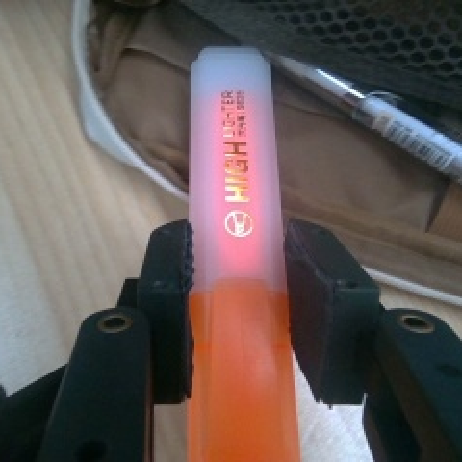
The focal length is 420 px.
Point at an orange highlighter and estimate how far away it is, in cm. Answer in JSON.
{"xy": [243, 422], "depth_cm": 7.1}
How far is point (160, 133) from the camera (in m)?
0.140
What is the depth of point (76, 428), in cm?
4.9
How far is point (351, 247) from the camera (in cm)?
12.9
